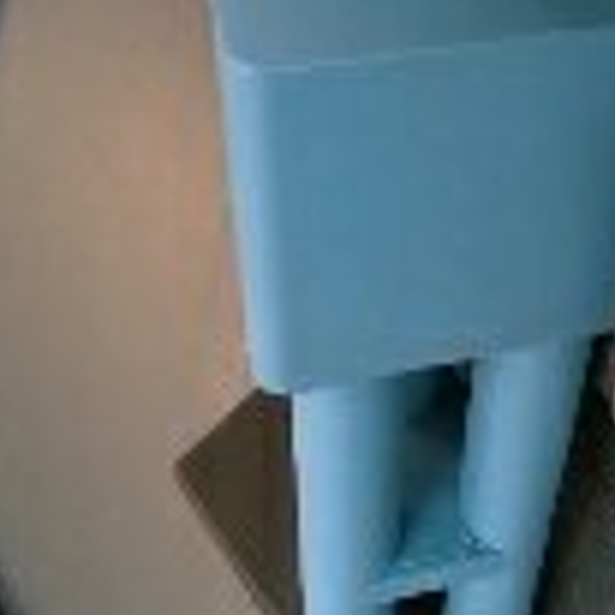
<question>More than 20 cm between the camera and the spot at (409, 80)?</question>
<answer>no</answer>
<question>More than 70 cm between the camera and the spot at (80, 343)?</question>
<answer>no</answer>
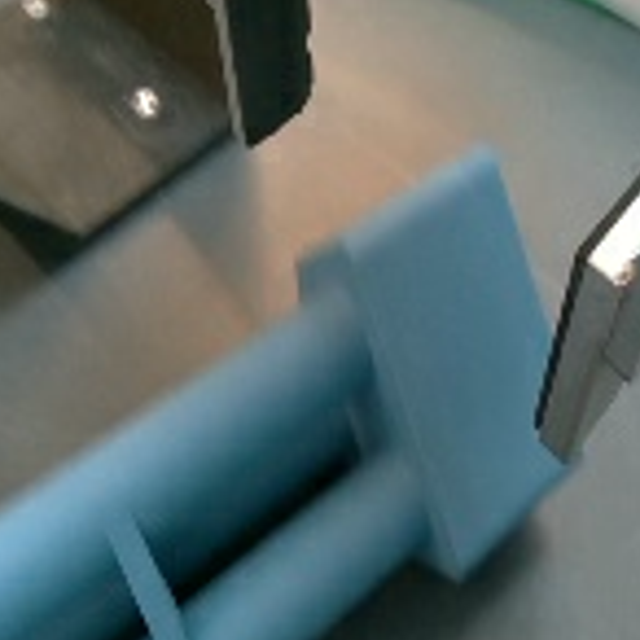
<question>More than 10 cm between the camera and the spot at (418, 326)?</question>
<answer>yes</answer>
<question>More than 5 cm between the camera and the spot at (19, 541)?</question>
<answer>yes</answer>
